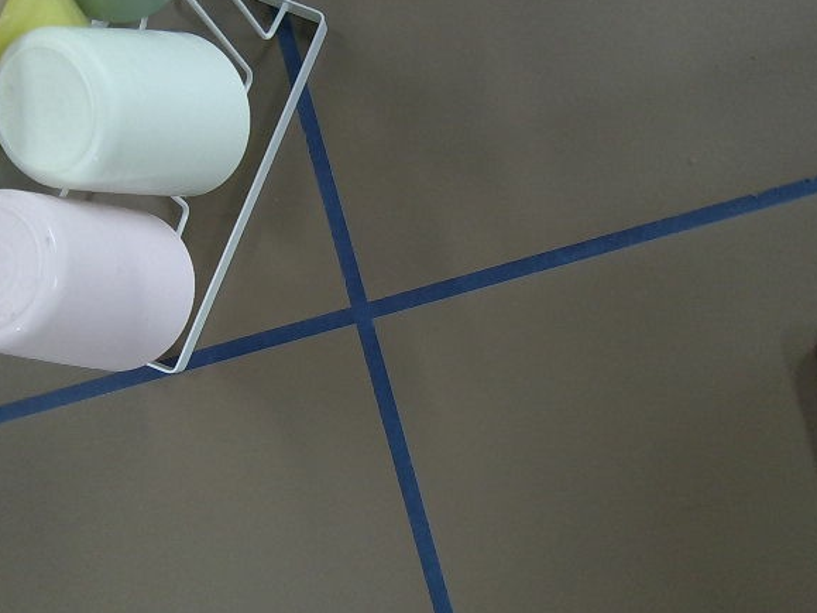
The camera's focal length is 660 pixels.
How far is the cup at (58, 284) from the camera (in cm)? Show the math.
Physical size ~ 6.1 cm
Opposite edges: (45, 361), (73, 201)
Size in pixels = sqrt((73 - 45)**2 + (361 - 201)**2) = 162 px
Distance from the camera = focal length * physical size / size in pixels = 660 * 6.1 / 162 = 24.9 cm
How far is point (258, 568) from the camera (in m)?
0.371
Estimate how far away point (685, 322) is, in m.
0.368
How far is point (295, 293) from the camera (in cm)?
38.4
